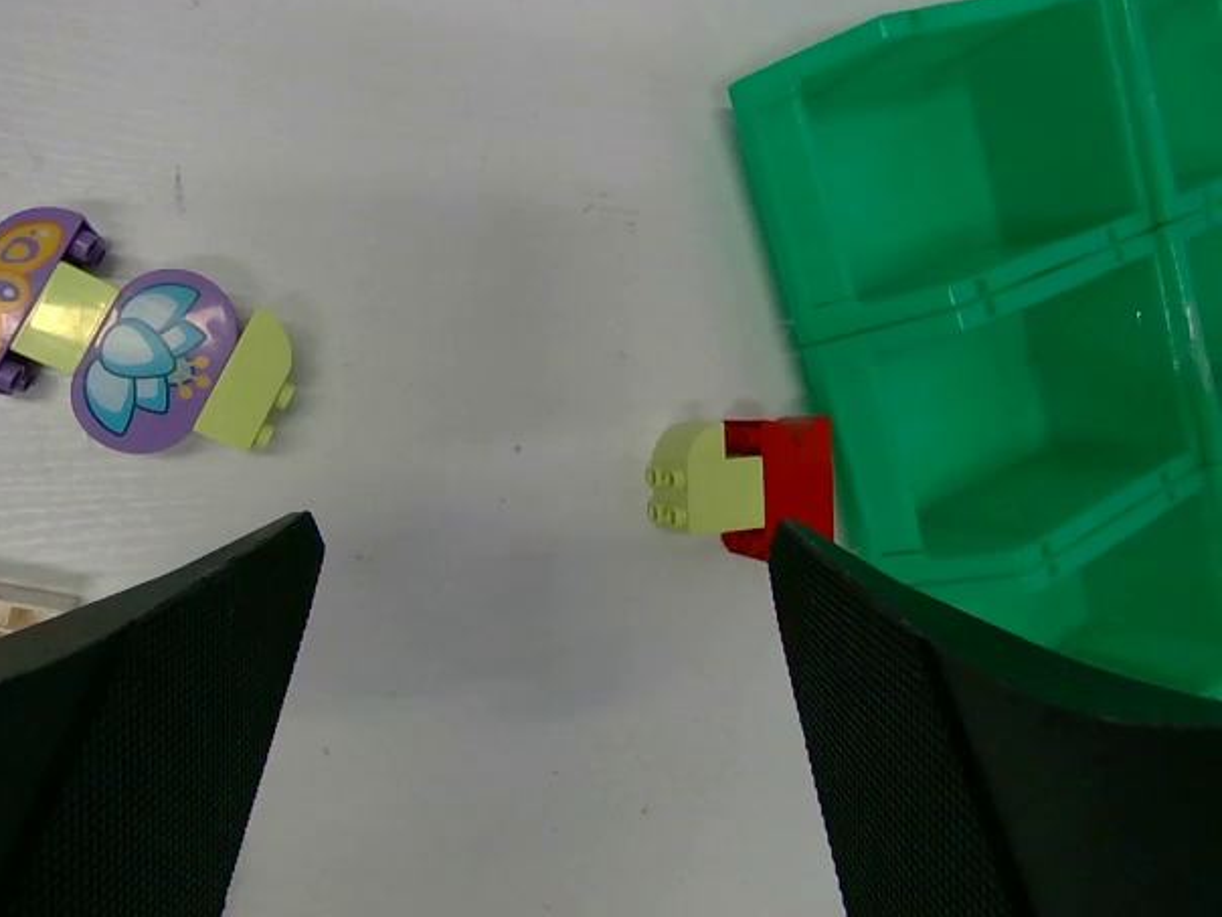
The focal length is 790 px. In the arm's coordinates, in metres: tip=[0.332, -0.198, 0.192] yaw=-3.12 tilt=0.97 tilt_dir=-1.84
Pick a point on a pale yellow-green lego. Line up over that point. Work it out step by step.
Pale yellow-green lego: at (707, 492)
Where the gripper would land: (384, 493)
Offset right in the picture ≈ 0.132 m
Offset up in the picture ≈ 0.001 m
Picture right, in the arm's axes = (cos(yaw), sin(yaw)) = (cos(-3.12), sin(-3.12)) = (-1.000, -0.022)
Picture up, in the arm's axes = (-sin(yaw), cos(yaw)) = (0.022, -1.000)
Move = offset right · picture right + offset up · picture up = 0.132 · (-1.000, -0.022) + 0.001 · (0.022, -1.000) = (-0.132, -0.004) m
New position = tip + move = (0.332, -0.198) + (-0.132, -0.004) = (0.200, -0.202) m
Length of the move = √((-0.132)² + (-0.004)²) = 0.132 m
Already lined up (within 0.02 m)? 0.132 ≥ 0.02, so no
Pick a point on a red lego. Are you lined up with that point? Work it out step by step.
Red lego: at (792, 446)
Where the gripper would land: (384, 493)
Offset right in the picture ≈ 0.173 m
Offset up in the picture ≈ 0.022 m
Picture right, in the arm's axes = (cos(yaw), sin(yaw)) = (cos(-3.12), sin(-3.12)) = (-1.000, -0.022)
Picture up, in the arm's axes = (-sin(yaw), cos(yaw)) = (0.022, -1.000)
Move = offset right · picture right + offset up · picture up = 0.173 · (-1.000, -0.022) + 0.022 · (0.022, -1.000) = (-0.173, -0.026) m
New position = tip + move = (0.332, -0.198) + (-0.173, -0.026) = (0.159, -0.224) m
Length of the move = √((-0.173)² + (-0.026)²) = 0.175 m
Lined up (within 0.02 m)? 0.175 ≥ 0.02, so no
